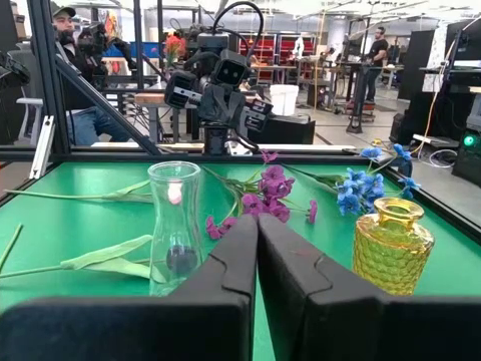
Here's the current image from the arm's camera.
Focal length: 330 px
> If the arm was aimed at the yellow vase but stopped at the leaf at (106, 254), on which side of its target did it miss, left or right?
left
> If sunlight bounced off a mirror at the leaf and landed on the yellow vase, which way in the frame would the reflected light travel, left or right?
right
